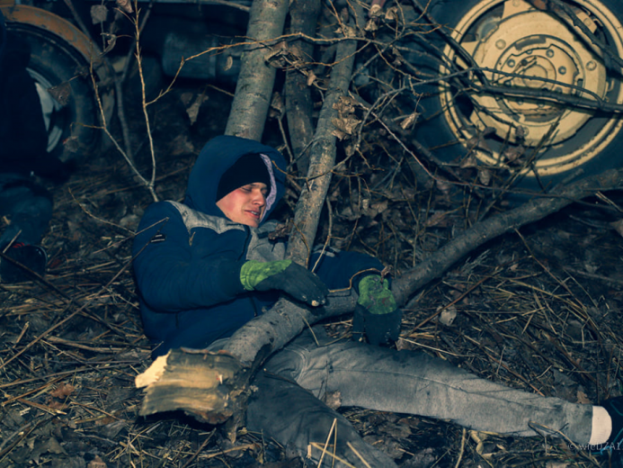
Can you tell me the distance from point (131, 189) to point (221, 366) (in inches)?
132

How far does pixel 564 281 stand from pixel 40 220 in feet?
15.2

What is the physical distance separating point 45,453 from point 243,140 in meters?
2.17

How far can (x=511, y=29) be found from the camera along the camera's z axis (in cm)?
408

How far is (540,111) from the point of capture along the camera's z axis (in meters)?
4.21

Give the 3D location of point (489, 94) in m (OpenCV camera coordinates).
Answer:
(1.53, -1.20, 4.18)

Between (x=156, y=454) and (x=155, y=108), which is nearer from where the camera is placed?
(x=156, y=454)

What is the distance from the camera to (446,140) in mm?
4313

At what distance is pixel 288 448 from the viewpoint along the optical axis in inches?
95.1

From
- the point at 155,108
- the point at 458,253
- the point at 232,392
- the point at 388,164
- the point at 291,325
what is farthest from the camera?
the point at 155,108

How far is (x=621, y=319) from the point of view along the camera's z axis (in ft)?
11.6

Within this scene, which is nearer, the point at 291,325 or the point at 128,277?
the point at 291,325

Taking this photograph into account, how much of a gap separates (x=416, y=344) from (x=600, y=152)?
238 centimetres

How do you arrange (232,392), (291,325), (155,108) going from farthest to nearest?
(155,108), (291,325), (232,392)

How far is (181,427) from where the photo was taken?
2705mm

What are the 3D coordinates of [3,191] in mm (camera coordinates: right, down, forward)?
(-3003, -416, 4640)

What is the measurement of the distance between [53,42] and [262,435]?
4.60m

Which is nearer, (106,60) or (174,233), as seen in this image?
(174,233)

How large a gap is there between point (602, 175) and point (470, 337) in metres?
1.60

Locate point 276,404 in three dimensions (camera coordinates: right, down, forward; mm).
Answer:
(-187, 903, 2550)

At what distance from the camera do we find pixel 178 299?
2711 mm

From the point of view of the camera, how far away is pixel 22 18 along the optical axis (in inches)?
192

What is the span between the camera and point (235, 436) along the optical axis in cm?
247
